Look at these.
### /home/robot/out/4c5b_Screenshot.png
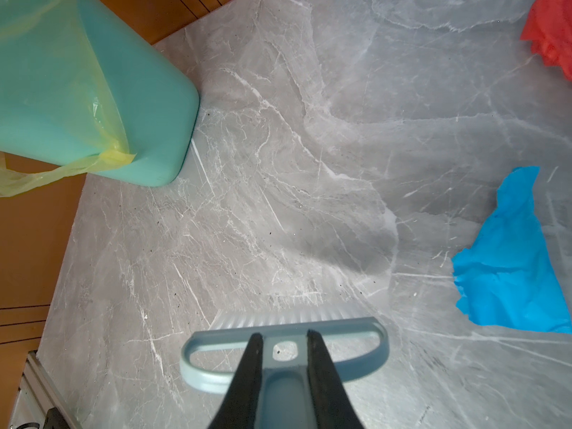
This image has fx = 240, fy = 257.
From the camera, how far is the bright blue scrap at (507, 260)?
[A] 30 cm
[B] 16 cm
B

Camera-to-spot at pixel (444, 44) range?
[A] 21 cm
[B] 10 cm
A

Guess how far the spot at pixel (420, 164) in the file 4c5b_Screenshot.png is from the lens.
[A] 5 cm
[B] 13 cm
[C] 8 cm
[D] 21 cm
D

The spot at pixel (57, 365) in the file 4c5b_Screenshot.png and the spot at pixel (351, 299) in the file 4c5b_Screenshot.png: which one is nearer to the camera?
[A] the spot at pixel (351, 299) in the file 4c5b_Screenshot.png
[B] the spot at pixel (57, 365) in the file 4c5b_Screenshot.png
A

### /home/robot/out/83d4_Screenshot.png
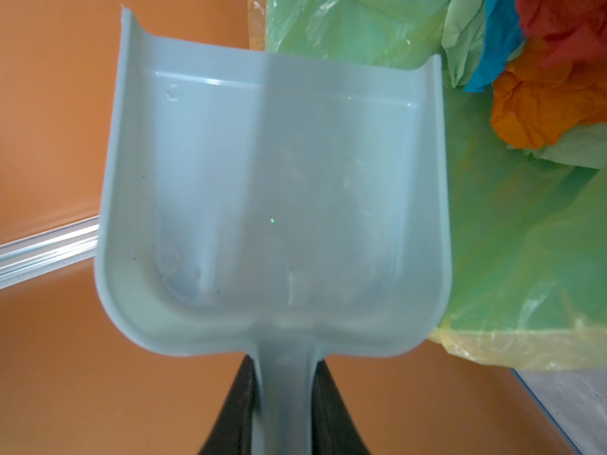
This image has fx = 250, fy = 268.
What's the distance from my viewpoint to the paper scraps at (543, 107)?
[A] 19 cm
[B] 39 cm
A

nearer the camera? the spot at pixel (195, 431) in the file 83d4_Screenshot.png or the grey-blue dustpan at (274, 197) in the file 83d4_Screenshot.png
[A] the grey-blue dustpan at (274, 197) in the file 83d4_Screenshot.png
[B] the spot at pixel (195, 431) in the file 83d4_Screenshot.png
A

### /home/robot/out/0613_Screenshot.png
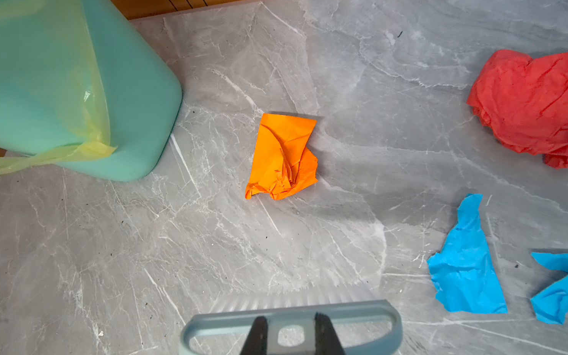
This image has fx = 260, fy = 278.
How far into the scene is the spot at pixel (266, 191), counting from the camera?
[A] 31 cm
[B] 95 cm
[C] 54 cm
A

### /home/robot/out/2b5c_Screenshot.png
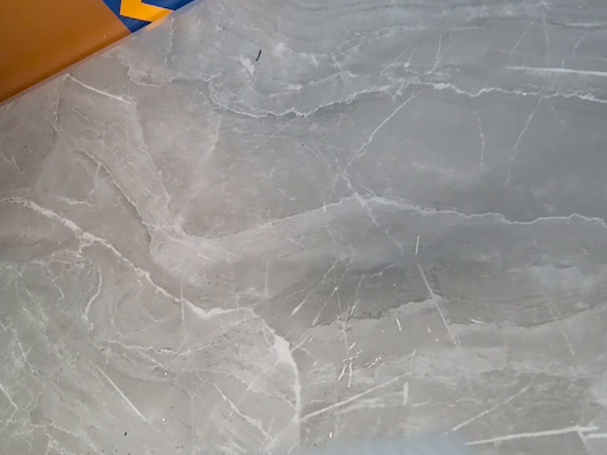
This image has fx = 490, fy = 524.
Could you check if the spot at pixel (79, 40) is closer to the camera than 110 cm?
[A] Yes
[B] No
A

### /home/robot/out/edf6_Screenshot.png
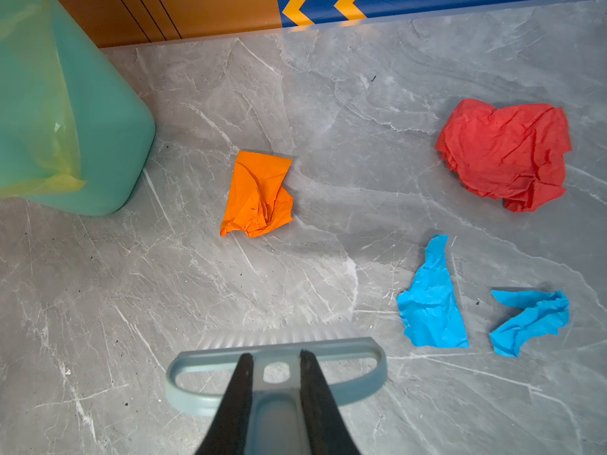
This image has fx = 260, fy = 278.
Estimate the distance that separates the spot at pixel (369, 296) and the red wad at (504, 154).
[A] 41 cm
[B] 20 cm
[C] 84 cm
B

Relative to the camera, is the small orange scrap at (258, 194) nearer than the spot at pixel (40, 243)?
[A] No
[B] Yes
B

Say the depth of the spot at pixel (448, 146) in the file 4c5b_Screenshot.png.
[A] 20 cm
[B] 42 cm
A

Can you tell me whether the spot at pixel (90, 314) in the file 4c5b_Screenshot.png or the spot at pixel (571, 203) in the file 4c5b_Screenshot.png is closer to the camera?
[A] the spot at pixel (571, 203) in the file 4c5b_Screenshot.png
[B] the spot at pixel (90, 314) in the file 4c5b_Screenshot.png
A

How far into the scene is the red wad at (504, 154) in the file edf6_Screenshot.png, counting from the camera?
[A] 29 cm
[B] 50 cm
A

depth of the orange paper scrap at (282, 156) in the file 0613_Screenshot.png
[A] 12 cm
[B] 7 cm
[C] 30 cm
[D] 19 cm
C

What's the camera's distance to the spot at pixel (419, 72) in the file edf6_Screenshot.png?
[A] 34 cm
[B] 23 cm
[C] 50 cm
A

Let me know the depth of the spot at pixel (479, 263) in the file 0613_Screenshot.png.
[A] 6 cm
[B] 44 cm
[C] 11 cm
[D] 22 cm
D

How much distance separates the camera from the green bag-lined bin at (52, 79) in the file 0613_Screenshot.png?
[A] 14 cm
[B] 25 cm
B

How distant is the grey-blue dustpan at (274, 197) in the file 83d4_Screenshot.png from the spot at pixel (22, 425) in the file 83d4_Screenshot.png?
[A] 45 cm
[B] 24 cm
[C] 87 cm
A

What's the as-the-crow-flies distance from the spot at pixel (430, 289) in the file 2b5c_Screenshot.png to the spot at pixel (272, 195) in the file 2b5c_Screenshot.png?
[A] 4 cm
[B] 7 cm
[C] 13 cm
C

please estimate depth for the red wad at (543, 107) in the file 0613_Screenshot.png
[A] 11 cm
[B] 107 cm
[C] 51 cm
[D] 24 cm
D

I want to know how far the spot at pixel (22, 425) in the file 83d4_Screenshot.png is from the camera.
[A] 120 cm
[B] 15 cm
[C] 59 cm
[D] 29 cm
D

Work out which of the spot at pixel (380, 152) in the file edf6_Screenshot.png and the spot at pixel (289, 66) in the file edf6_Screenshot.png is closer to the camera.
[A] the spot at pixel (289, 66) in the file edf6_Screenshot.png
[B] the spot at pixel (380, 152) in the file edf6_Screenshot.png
B

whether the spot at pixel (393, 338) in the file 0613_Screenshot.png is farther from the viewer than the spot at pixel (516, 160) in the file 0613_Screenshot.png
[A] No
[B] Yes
A

